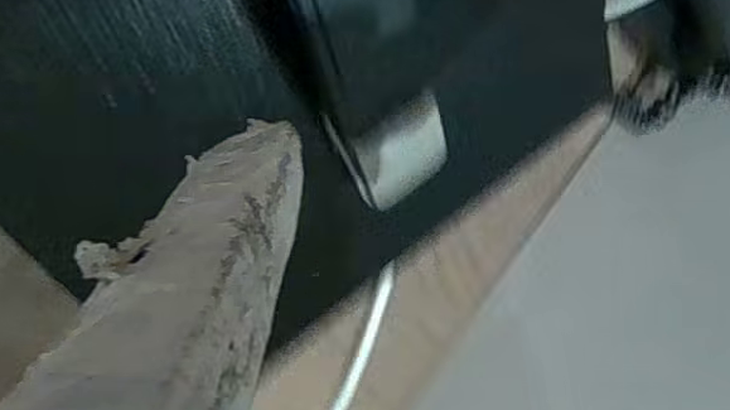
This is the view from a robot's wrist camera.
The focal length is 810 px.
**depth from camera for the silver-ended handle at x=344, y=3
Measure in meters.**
0.198

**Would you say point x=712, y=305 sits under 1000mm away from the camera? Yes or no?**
yes

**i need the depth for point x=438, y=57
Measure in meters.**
0.226

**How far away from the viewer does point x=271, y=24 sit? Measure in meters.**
0.204

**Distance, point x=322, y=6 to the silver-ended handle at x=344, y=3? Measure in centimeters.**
0.7

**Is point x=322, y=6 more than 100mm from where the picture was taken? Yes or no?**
yes

